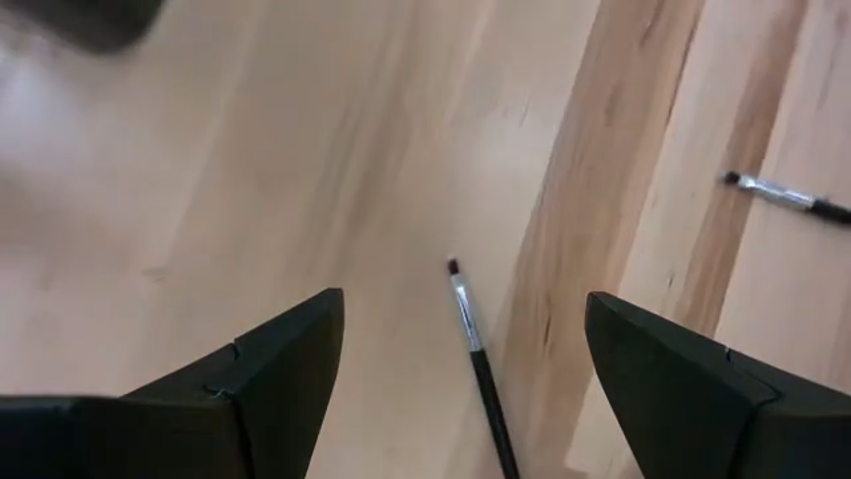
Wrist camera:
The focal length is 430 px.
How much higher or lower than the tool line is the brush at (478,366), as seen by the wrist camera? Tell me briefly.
That's 5.0 cm down, gripper frame.
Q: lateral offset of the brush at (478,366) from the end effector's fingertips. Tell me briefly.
It comes to 1.0 cm to the right.
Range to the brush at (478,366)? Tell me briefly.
17.2 cm, roughly.
